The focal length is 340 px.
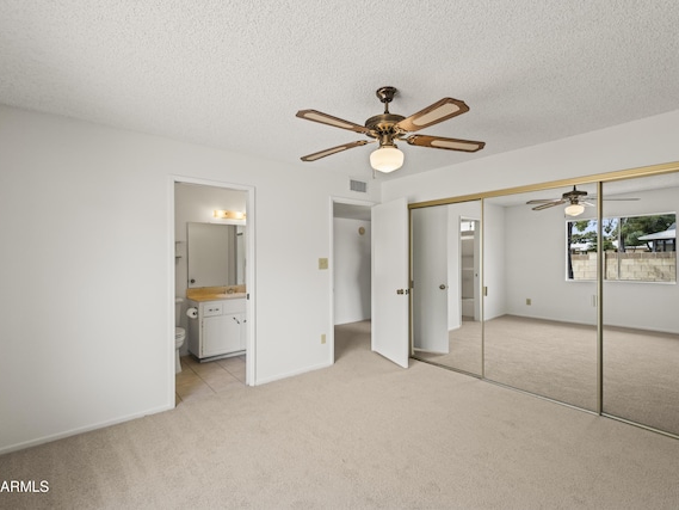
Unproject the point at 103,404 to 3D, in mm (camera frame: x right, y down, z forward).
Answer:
(-1864, 1179, 2755)

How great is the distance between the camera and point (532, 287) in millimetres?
3491

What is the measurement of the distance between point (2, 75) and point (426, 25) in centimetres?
241

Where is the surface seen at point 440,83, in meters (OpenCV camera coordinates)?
(0.62, -1.05, 2.10)

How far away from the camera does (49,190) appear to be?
2.56 m

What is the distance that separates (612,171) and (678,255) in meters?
0.81

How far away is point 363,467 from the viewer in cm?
216

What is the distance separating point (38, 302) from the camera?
252 centimetres

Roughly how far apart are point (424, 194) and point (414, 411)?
8.18 ft

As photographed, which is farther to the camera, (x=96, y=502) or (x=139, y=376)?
(x=139, y=376)

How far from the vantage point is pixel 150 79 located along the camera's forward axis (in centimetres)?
209

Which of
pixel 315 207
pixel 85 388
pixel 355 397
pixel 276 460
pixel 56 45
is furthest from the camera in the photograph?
pixel 315 207

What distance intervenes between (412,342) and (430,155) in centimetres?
233

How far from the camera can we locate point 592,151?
9.40ft

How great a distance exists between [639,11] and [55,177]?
3616mm

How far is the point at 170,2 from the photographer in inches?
57.6

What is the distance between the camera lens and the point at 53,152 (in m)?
2.58

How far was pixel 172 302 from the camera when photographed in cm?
308

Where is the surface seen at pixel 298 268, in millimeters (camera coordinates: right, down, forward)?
(-456, 149, 3908)

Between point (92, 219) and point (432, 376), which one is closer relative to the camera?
point (92, 219)

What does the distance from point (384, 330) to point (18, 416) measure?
347cm

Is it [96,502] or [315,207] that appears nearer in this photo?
[96,502]

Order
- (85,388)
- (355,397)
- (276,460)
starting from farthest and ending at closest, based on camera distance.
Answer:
(355,397), (85,388), (276,460)
